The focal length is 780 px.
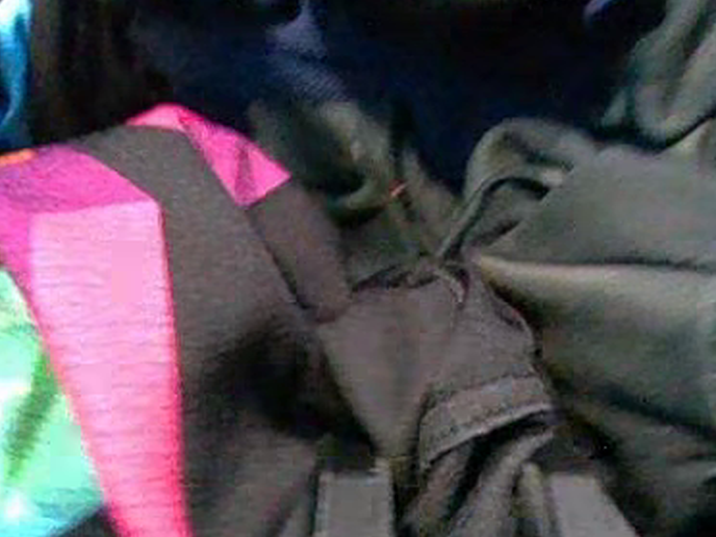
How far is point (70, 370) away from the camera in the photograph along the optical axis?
84 mm

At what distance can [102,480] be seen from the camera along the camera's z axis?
0.080 m

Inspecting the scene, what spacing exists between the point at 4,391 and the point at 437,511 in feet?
0.190

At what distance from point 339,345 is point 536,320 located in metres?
0.029

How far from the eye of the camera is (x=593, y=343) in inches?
4.14

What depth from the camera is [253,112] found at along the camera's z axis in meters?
0.169

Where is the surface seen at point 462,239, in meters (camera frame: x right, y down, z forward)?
(0.019, -0.005, 0.146)

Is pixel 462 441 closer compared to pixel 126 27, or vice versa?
pixel 462 441

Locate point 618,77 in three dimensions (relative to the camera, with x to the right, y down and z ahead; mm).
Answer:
(47, -34, 142)

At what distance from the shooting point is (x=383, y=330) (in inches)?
4.26

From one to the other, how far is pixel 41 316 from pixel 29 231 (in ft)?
0.039

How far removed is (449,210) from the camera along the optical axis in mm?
157

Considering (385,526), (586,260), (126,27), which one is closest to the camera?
(385,526)

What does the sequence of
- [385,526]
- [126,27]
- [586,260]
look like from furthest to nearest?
1. [126,27]
2. [586,260]
3. [385,526]

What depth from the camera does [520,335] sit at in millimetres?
108

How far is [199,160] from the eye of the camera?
0.111 metres

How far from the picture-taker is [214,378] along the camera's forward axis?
9.1 centimetres

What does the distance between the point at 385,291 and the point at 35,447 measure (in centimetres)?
5.3

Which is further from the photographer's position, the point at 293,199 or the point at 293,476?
the point at 293,199

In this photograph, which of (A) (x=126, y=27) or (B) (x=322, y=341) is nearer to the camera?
(B) (x=322, y=341)

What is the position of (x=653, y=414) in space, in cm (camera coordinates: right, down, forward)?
(3.9, 1.9, 10.0)

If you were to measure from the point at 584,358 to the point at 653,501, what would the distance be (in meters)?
0.021

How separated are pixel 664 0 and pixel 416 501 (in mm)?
96
